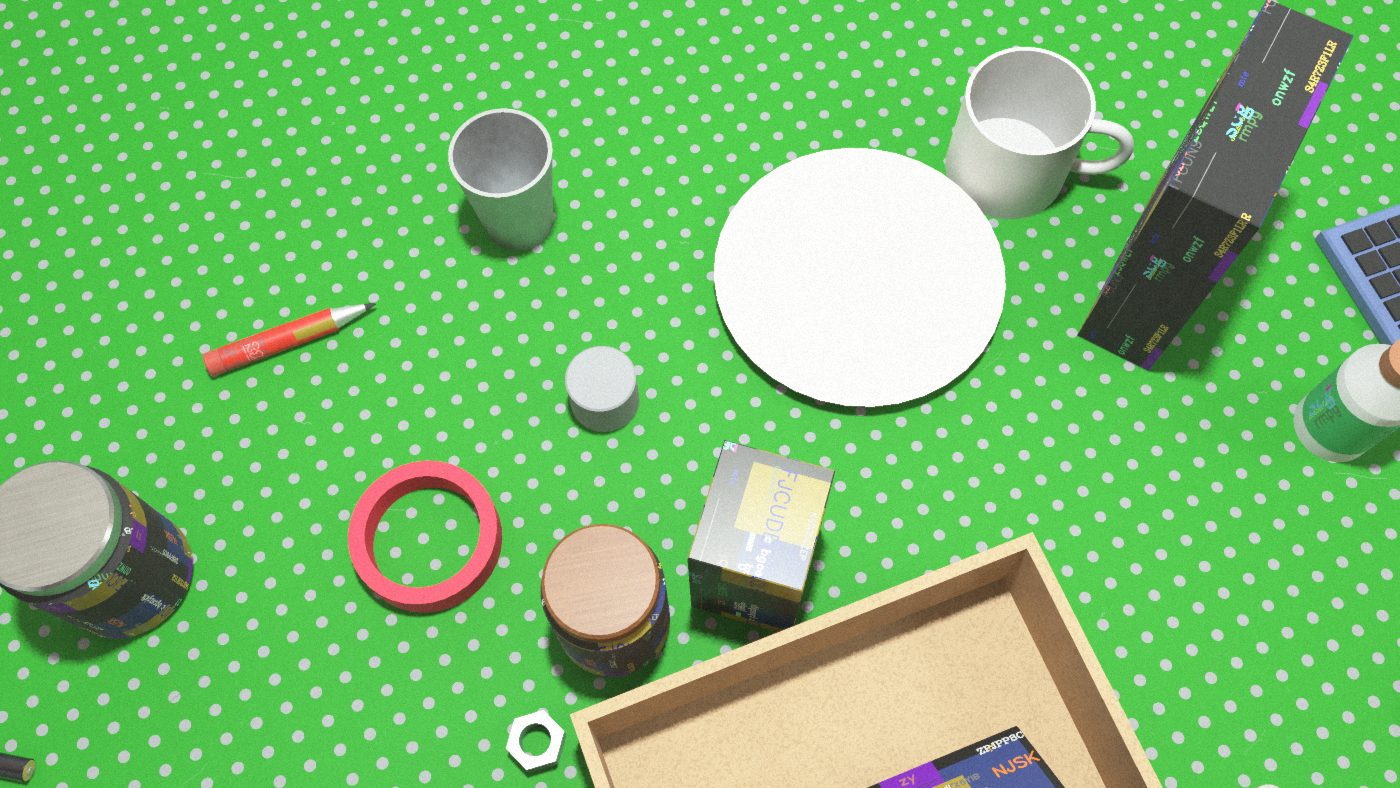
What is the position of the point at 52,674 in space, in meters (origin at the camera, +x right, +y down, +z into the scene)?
(-0.421, 0.182, 0.839)

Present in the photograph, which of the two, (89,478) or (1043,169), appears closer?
(89,478)

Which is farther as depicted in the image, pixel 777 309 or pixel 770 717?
pixel 777 309

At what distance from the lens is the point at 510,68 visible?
1017mm

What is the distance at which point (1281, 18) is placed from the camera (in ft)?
2.554

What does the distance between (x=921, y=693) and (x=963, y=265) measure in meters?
0.308

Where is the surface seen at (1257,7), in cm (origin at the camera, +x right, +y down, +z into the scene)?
(44.5, -30.9, 103.1)

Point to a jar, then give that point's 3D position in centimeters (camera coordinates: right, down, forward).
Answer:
[606, 599], at (-5.4, 11.8, 74.2)

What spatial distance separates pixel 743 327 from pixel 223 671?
416mm

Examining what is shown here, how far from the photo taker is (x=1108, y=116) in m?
0.993

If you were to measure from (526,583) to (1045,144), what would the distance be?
0.506m

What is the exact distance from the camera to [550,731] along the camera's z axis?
0.805 metres

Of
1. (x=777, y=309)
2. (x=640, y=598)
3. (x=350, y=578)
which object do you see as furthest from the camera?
(x=777, y=309)

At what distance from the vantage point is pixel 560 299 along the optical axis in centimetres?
93.9

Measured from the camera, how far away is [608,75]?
101.3 cm

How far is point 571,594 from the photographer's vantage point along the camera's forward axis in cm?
74.3

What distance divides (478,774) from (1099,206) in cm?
59.8

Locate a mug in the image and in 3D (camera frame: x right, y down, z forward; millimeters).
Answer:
(1028, 119), at (250, -209, 982)

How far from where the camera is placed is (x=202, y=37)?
1.032 meters
